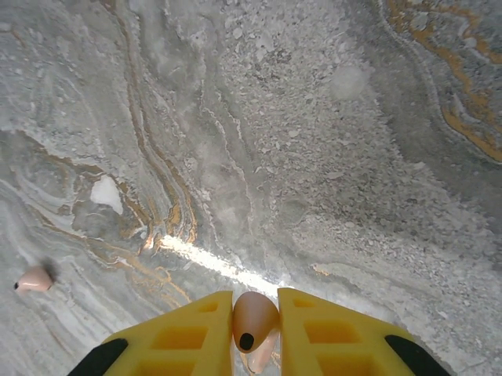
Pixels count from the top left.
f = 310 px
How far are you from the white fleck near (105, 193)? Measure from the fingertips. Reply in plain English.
Distance from the fingertips to the white fleck near (105, 193): 0.107 m.

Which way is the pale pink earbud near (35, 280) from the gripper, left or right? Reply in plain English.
The side of the gripper that the pale pink earbud near (35, 280) is on is the left.

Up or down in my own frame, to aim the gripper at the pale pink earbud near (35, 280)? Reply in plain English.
In gripper coordinates, the vertical direction toward the pale pink earbud near (35, 280) is down.

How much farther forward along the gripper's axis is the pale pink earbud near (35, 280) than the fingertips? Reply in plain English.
Along the gripper's pointing direction, the pale pink earbud near (35, 280) lies ahead of the fingertips by 0.068 m.

